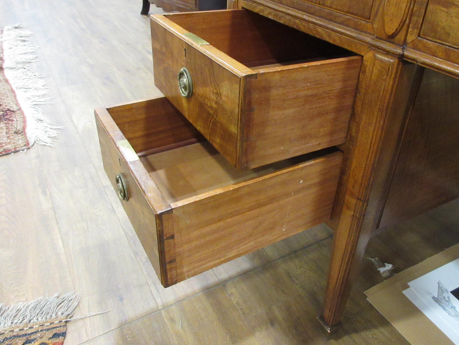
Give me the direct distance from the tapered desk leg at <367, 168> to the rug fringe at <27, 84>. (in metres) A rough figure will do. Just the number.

1.71

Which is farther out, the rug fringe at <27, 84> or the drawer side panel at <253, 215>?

rug fringe

